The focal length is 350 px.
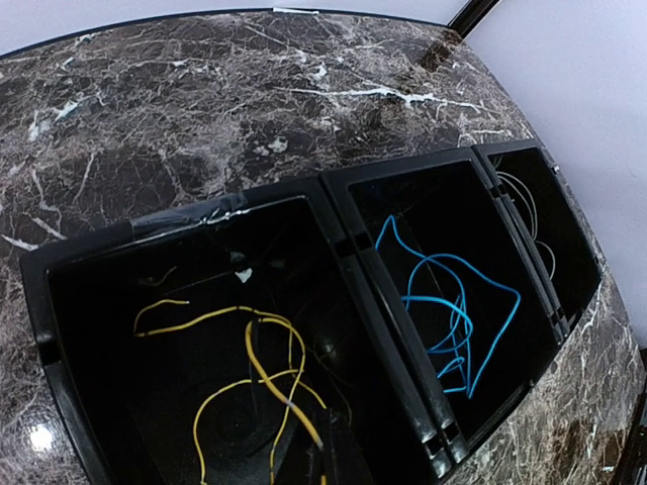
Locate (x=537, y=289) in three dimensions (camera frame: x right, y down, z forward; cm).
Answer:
(13.5, 2.8, 18.0)

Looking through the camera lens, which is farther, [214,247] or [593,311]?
[593,311]

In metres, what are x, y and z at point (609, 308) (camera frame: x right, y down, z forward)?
(0.432, 0.095, 0.376)

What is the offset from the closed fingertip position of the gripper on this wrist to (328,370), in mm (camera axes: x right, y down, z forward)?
(4, 10, 76)

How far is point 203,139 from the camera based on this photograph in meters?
0.220

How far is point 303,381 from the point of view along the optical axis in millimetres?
185

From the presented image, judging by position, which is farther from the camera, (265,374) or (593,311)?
(593,311)

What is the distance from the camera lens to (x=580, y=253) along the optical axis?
0.245m

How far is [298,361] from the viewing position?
188 mm

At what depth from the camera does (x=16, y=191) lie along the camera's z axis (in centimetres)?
15.6

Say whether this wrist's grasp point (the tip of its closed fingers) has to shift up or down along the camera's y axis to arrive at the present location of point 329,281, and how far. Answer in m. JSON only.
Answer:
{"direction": "up", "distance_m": 0.039}

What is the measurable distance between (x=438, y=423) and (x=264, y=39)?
0.325 meters

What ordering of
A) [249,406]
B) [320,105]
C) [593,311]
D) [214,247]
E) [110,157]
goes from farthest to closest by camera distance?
[593,311], [320,105], [110,157], [249,406], [214,247]

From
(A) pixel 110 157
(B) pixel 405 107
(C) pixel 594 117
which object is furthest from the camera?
(C) pixel 594 117

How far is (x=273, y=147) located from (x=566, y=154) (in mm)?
542

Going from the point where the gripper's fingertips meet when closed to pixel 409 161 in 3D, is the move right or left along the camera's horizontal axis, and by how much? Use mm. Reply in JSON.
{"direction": "right", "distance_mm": 47}

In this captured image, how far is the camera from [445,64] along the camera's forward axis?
411 mm

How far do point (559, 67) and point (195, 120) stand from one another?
1.928ft

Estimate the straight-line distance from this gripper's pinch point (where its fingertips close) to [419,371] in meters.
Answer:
0.052

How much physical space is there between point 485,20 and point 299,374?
67.6 centimetres

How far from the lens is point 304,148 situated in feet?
0.823

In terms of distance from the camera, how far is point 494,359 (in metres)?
0.216

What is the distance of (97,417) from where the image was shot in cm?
8.7

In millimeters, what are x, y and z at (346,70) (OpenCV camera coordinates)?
(31, -170, 311)

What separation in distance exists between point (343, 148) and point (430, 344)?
16.1cm

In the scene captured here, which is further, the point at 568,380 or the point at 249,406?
the point at 568,380

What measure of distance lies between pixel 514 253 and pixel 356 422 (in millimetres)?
134
